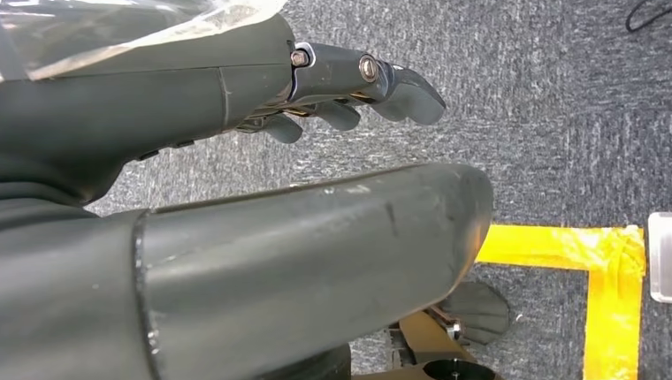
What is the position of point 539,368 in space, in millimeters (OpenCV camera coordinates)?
(305, 267, 559)

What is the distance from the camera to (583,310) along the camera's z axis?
543 mm

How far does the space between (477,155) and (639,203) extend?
236 mm

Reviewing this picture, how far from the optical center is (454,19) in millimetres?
687

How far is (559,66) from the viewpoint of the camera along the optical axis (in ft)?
1.965

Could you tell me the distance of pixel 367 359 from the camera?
2.305ft

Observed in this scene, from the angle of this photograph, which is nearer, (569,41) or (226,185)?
(569,41)

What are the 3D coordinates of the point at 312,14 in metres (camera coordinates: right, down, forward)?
(-0.051, -0.382, 0.834)

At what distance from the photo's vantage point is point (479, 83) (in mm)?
653

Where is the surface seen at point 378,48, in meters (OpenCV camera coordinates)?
(0.085, -0.280, 0.754)

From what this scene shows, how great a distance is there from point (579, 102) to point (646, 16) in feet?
0.489

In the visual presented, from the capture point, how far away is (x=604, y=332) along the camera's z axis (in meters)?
0.528

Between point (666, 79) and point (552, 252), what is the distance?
29.2 cm

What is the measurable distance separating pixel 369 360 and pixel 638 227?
0.483 metres

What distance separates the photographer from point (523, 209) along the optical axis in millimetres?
600

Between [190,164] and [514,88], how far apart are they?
0.749 meters

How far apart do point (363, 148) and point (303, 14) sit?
347 millimetres

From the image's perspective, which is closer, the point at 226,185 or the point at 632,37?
the point at 632,37

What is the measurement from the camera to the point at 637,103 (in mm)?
547

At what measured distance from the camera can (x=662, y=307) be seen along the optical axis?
50.4cm
